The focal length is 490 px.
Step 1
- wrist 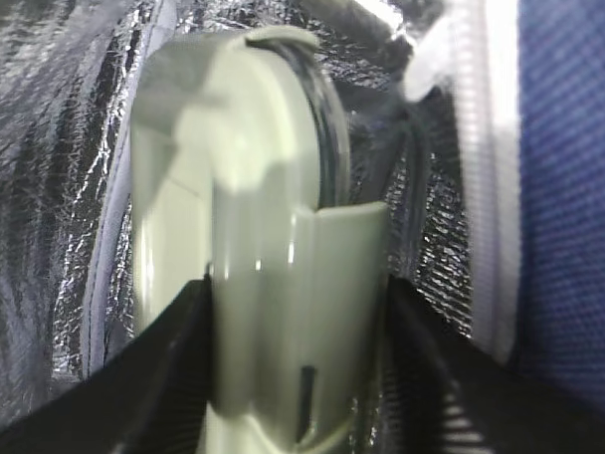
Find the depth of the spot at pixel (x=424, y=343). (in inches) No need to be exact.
~3 inches

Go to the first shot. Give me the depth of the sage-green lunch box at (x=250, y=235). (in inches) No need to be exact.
~4 inches

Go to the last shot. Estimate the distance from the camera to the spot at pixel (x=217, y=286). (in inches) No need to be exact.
~4 inches

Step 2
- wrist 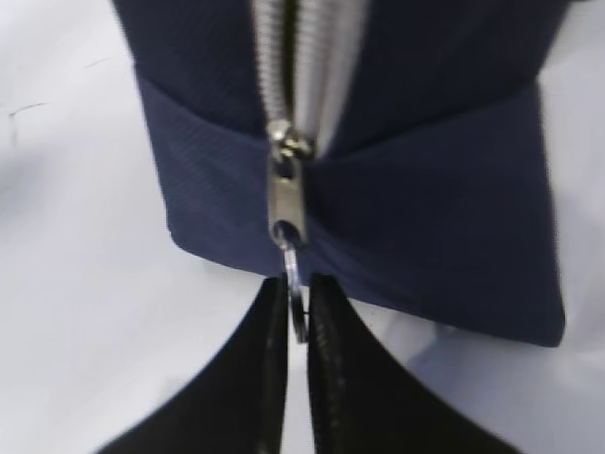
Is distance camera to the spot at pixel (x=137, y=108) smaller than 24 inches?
yes

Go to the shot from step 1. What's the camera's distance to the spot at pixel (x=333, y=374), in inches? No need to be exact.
~4 inches

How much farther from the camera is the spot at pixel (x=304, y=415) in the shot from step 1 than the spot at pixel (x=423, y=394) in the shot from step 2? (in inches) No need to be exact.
1 inch

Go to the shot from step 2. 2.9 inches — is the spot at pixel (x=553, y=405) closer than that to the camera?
no

